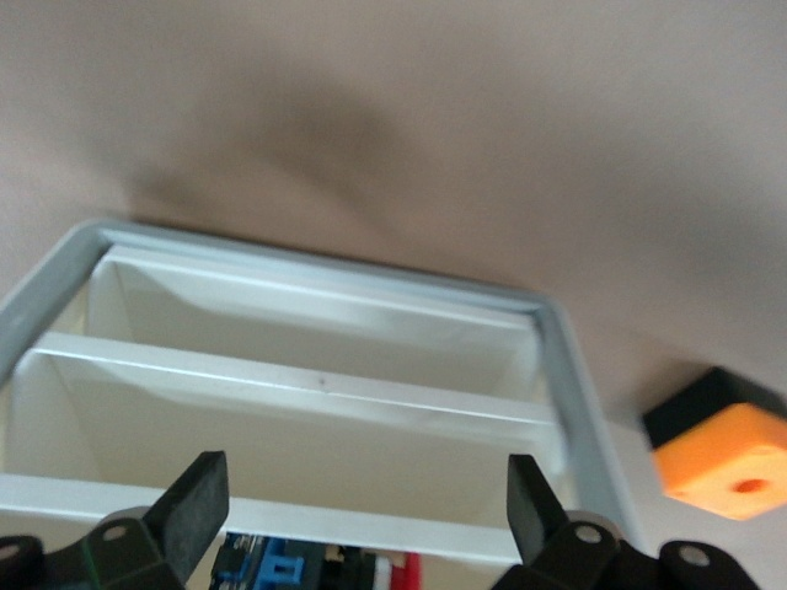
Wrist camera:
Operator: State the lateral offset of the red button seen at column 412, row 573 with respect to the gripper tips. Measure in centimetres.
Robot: right: 1.6 cm
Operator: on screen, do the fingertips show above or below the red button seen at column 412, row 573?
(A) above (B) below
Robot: (A)
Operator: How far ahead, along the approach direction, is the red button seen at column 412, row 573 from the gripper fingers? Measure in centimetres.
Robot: 1.4 cm
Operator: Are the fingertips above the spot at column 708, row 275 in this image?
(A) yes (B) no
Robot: (B)
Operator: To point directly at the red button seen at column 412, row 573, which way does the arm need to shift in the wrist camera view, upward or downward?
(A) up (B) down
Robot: (B)
